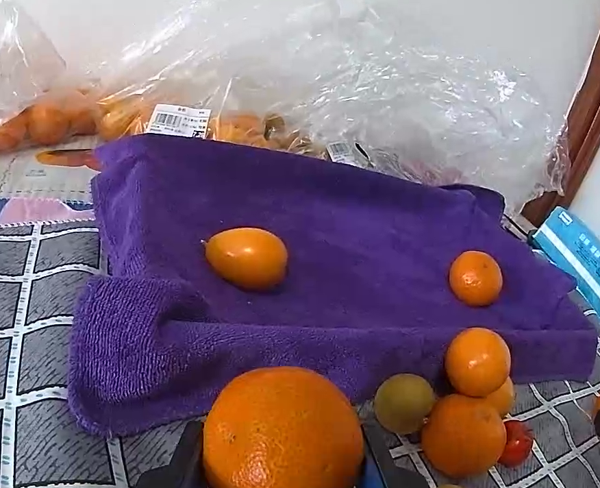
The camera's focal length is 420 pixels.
<question>what is distance of point (388, 386) to the camera
I need it in centimeters. Answer in a sentence.</question>
<answer>The estimated depth of point (388, 386) from the camera is 17.2 centimetres.</answer>
<question>Determine whether the purple towel seen at (356, 205) is positioned at a distance of less than 20 centimetres from the camera. Return a boolean.</question>
<answer>false</answer>
<question>In terms of distance from the camera, does point (108, 271) exceed point (250, 472)? Return a boolean.</question>
<answer>true</answer>
